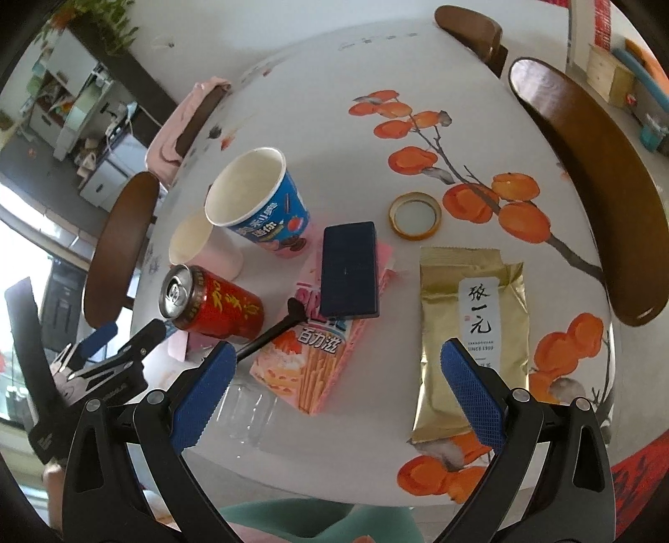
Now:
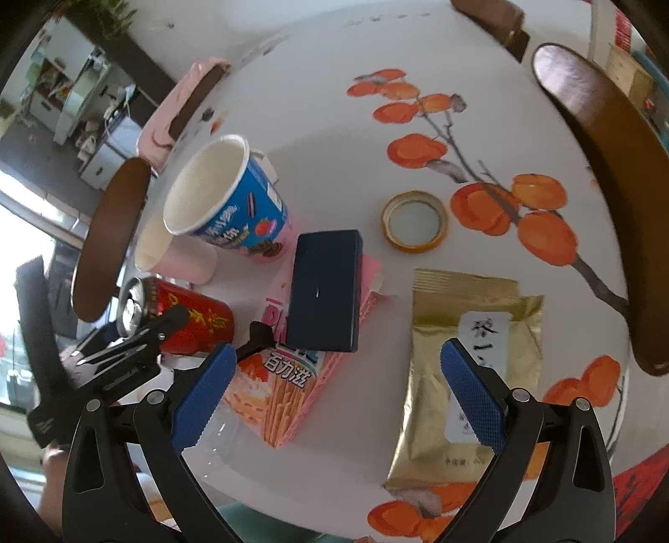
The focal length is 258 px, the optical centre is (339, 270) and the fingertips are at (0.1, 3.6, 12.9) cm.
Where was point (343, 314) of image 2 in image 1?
[367, 286]
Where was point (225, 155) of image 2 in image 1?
[262, 162]
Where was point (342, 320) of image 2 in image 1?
[367, 291]
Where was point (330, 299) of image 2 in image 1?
[355, 275]
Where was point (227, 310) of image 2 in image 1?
[257, 300]
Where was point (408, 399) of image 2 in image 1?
[424, 356]
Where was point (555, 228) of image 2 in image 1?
[530, 214]
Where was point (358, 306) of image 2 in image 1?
[377, 280]
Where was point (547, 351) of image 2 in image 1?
[534, 310]
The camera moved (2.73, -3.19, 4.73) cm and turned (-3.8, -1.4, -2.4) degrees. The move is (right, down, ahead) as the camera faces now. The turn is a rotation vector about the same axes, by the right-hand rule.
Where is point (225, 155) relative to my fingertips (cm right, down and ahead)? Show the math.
Match in image 1: (262, 162)
Lens distortion: too large to triangulate
Estimated depth ≈ 19.8 cm
Right of the camera ≈ -10.2 cm
Down from the camera ≈ -10.3 cm
From the fingertips = (right, down, depth) − fingertips = (-10.2, -10.3, 19.8) − (0.1, 3.6, 12.9) = (-10.3, -13.9, 6.9) cm
Between the fingers? no
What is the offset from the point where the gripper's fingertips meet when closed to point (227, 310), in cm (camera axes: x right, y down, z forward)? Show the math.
Match in image 1: (257, 300)
Lens distortion: too large to triangulate
Estimated depth ≈ 25.0 cm
Right of the camera ≈ -11.8 cm
Down from the camera ≈ 4.2 cm
From the fingertips = (right, down, depth) − fingertips = (-11.8, 4.2, 25.0) − (0.1, 3.6, 12.9) = (-11.9, 0.6, 12.1) cm
Between the fingers? no
